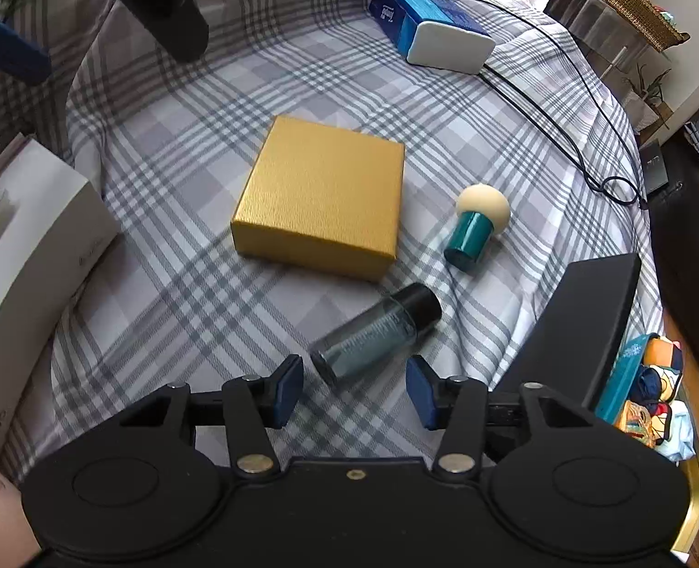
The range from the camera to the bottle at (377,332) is 16.0 centimetres.
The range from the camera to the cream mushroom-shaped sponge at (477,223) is 20.3 centimetres.
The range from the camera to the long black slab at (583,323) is 17.3 centimetres.
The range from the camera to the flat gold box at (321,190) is 17.7 centimetres.
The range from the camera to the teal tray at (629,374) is 19.8 centimetres.
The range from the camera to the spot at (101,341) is 15.3 centimetres.
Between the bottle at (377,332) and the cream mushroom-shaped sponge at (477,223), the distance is 10.0 centimetres.
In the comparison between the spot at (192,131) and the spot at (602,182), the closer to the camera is the spot at (192,131).
